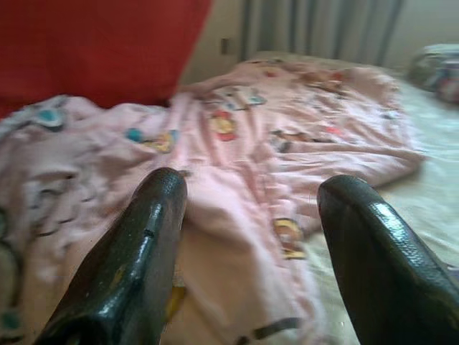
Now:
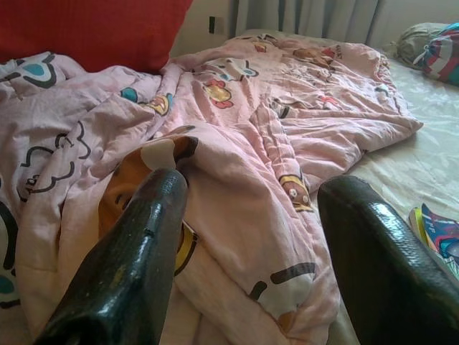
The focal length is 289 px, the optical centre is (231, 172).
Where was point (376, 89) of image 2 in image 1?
[383, 116]
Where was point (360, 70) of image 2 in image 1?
[369, 95]
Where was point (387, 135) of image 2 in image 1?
[390, 170]
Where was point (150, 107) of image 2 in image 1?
[153, 147]
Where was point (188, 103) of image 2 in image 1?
[192, 138]
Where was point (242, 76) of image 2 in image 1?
[247, 105]
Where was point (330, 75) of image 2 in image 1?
[338, 101]
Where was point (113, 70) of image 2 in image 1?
[121, 109]
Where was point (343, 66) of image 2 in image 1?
[351, 91]
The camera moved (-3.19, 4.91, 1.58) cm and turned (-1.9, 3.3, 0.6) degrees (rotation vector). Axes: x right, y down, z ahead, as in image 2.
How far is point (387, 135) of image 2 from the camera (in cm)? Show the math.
In image 1: (390, 170)
Lens distortion: small
Without the rotation = (390, 170) rotated by (1.9, -3.3, -0.6) degrees = (369, 159)
Parallax in y = 159 − 135 = 24 px
Pixels from centre = 159 − 172 = -13 px
Depth = (focal length × move down − pixels from centre × move ahead) / parallax = (289 × 4.91 − (-13) × 1.58) / 24 = (1418.99 − (-20.54)) / 24 = 1439.53 / 24 = 60.0 cm
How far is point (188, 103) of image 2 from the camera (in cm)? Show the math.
In image 1: (192, 138)
Lens distortion: small
Without the rotation = (192, 138) rotated by (1.9, -3.3, -0.6) degrees = (174, 128)
Parallax in y = 128 − 103 = 25 px
Pixels from centre = 128 − 172 = -44 px
Depth = (focal length × move down − pixels from centre × move ahead) / parallax = (289 × 4.91 − (-44) × 1.58) / 25 = (1418.99 − (-69.52)) / 25 = 1488.51 / 25 = 59.5 cm
